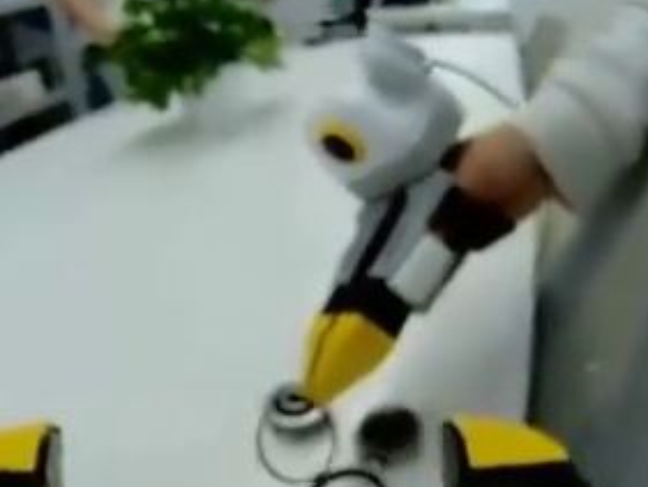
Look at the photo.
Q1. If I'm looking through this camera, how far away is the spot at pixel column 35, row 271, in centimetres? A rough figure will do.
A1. about 52 centimetres

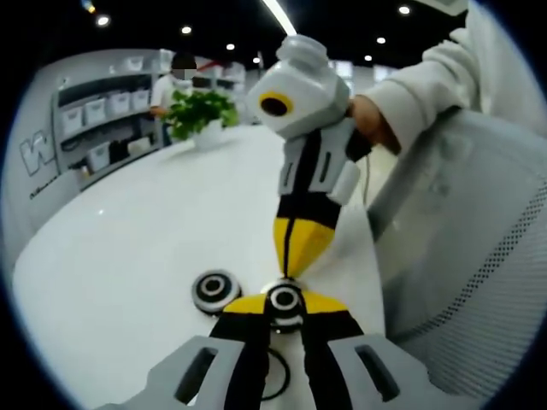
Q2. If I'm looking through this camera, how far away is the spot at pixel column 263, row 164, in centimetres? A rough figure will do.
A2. about 47 centimetres

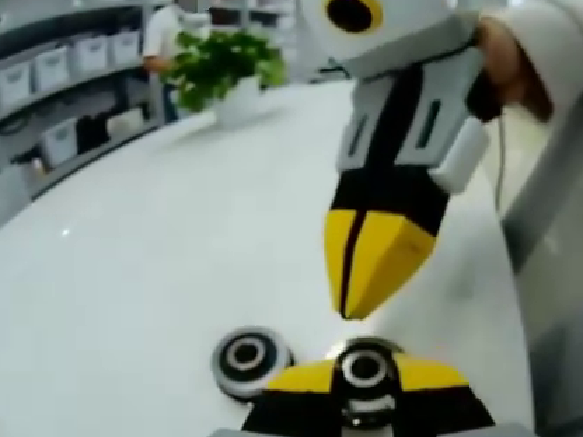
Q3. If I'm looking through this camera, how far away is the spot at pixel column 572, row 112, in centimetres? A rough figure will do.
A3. about 15 centimetres

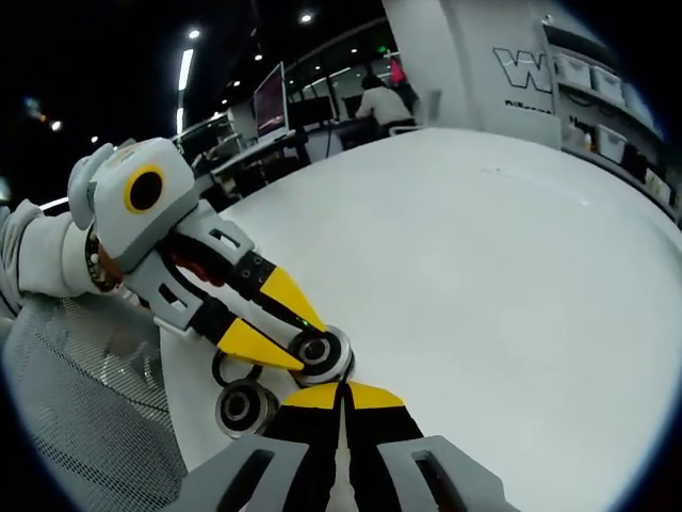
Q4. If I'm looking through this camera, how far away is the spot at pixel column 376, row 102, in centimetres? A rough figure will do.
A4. about 160 centimetres

